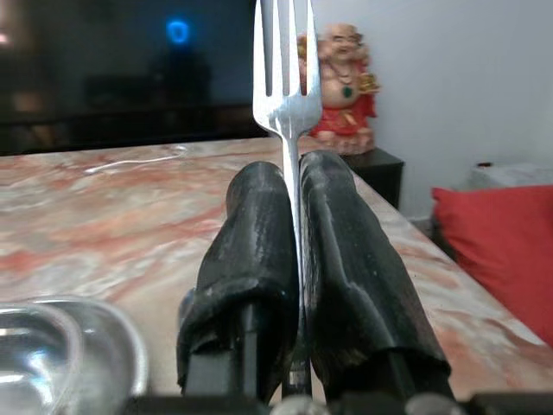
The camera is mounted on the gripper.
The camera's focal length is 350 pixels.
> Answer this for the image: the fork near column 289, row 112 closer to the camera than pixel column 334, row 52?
Yes
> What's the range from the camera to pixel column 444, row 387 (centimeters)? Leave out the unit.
6.6
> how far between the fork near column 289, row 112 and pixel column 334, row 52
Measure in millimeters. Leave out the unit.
1239
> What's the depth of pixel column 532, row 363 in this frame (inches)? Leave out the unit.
9.9
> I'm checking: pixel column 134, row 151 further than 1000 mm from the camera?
No
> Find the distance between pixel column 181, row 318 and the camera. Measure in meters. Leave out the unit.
0.289
